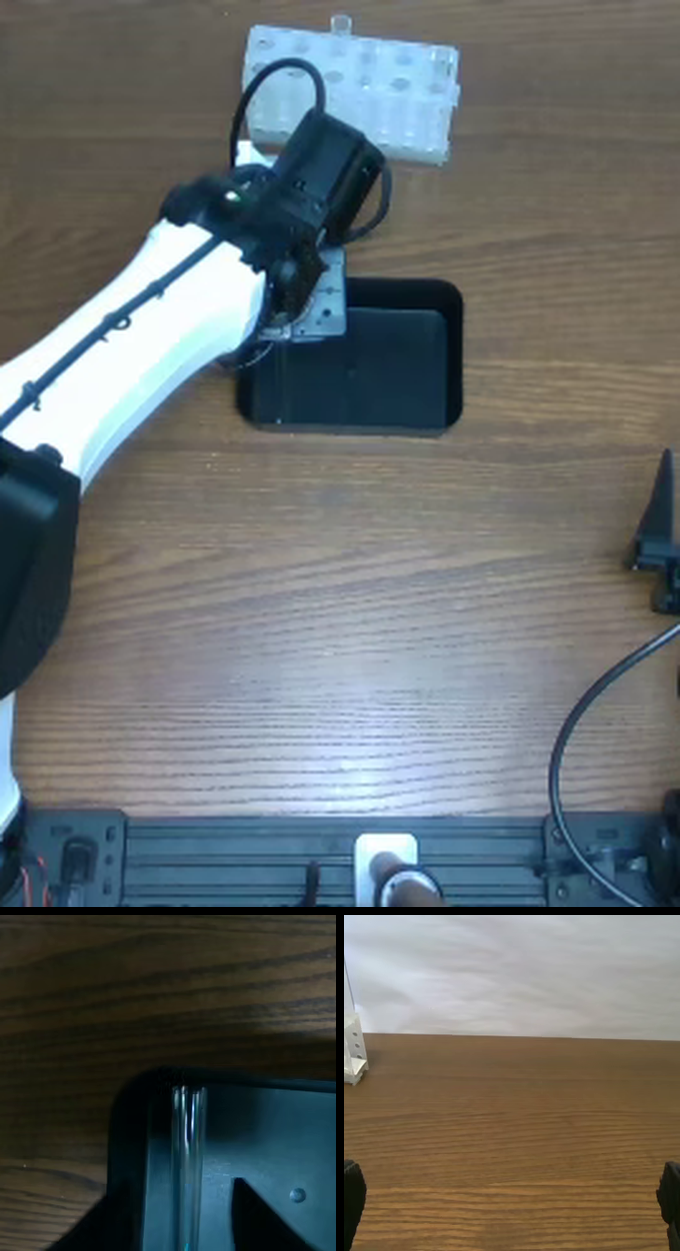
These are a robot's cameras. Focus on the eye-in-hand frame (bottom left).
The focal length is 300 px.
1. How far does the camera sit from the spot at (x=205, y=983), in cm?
About 16 centimeters
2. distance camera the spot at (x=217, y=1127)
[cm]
About 16 centimeters
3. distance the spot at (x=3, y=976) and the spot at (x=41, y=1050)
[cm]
About 4 centimeters
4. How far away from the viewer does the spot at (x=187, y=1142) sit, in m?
About 0.16 meters
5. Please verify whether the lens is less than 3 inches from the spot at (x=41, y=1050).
No
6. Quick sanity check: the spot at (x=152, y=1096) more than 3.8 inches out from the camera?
Yes
